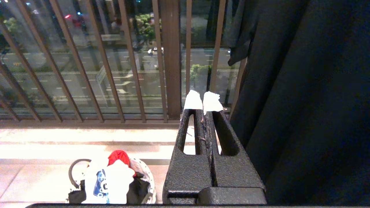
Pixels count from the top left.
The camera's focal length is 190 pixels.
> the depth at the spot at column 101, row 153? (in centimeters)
Relative to the camera, the spot at column 101, row 153 sits at a depth of 113.4 cm.
